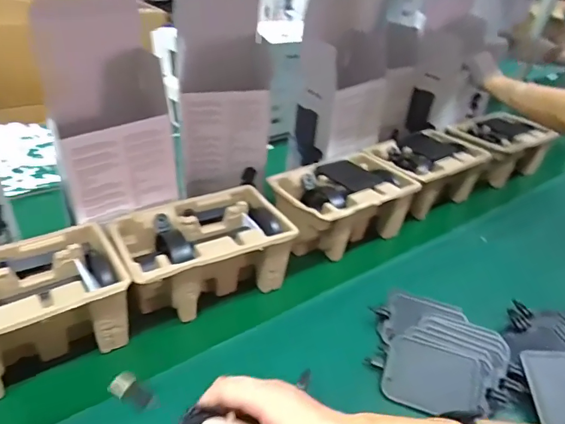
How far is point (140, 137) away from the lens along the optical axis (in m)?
0.57

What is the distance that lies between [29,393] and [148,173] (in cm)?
30.8

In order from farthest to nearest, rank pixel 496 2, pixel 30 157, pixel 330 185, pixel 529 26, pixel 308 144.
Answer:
pixel 529 26
pixel 496 2
pixel 30 157
pixel 308 144
pixel 330 185

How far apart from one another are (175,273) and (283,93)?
26.89 inches

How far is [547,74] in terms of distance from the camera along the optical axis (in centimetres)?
198.3

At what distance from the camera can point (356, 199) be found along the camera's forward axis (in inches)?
26.56

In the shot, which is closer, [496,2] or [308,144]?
[308,144]

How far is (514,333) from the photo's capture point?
0.55m

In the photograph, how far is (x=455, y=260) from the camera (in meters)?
0.80

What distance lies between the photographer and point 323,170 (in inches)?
29.35

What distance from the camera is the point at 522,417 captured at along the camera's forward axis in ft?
1.56

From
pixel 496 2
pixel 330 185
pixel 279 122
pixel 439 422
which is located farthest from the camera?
pixel 496 2

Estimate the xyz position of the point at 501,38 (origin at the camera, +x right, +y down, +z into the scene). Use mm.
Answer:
(612, -486, 1229)

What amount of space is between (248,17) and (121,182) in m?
0.39

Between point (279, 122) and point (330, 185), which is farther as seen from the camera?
point (279, 122)

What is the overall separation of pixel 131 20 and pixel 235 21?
203 mm

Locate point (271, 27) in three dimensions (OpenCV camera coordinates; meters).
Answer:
(-0.029, -0.476, 1.107)

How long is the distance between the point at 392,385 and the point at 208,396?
25.5 centimetres

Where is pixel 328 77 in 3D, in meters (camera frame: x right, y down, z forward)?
(0.079, -0.231, 0.739)

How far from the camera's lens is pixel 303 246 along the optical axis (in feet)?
2.34

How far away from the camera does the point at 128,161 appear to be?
57.5 centimetres

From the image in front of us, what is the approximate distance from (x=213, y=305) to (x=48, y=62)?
410 millimetres

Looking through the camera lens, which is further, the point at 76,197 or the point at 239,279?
the point at 239,279
